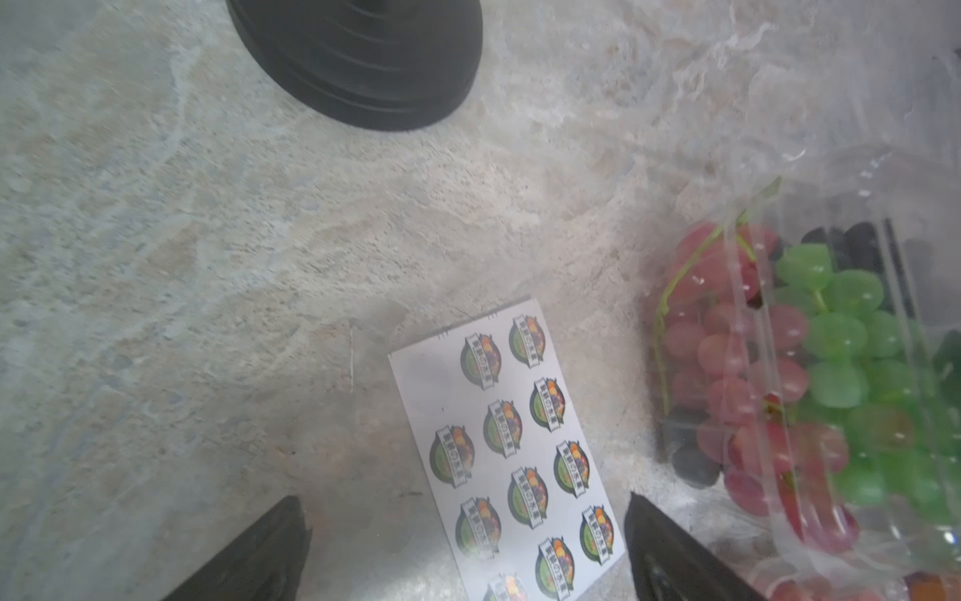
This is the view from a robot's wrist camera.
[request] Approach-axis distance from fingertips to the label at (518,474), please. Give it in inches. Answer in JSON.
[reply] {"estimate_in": 1.4}
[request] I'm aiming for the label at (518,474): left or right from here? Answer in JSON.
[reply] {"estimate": "right"}
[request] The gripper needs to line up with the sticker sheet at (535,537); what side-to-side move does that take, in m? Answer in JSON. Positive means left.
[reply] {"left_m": -0.029}
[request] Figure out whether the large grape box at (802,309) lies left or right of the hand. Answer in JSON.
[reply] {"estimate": "right"}
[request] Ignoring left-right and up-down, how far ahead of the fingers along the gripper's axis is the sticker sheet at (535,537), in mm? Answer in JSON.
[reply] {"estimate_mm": 23}
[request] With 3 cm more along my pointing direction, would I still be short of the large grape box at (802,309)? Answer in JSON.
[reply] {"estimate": true}
